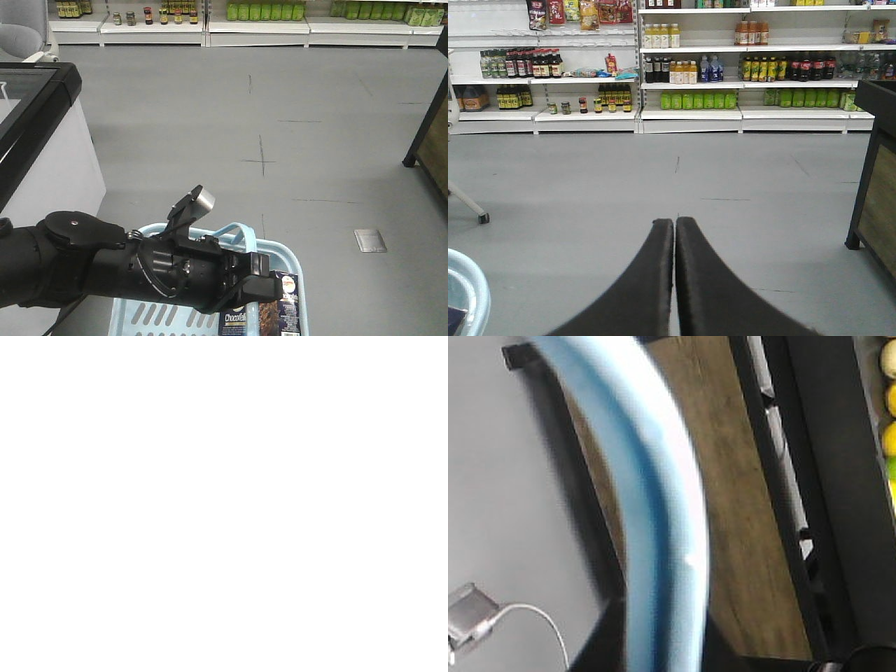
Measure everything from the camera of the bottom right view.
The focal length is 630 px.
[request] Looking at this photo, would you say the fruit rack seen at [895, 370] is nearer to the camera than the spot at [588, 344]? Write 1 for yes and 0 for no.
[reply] 0
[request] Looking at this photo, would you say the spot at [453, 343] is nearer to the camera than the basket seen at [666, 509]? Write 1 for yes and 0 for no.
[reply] 0
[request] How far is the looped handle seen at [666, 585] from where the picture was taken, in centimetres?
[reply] 8.5 cm
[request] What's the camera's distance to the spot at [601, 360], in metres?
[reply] 0.072 m
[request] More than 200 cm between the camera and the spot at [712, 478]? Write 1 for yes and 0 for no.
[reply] 0
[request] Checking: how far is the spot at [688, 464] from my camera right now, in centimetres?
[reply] 7.8 cm
